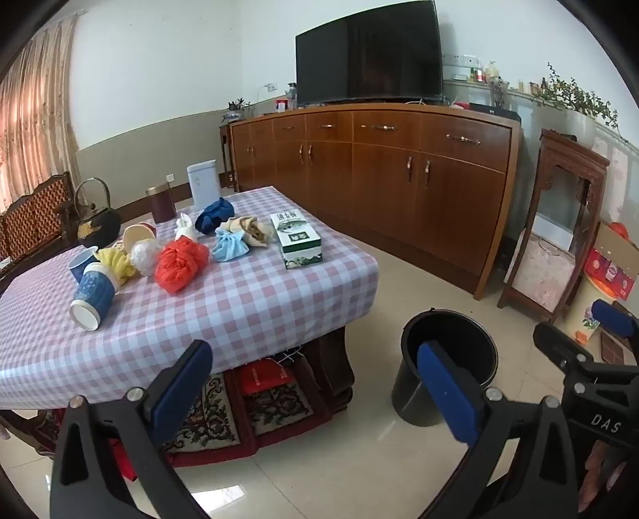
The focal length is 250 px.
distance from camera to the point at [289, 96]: 1.65 metres
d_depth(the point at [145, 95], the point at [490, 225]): 0.82 metres
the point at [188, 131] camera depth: 2.10 metres
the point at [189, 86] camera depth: 1.82 metres
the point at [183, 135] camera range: 2.09 metres
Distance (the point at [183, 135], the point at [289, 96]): 1.30 metres
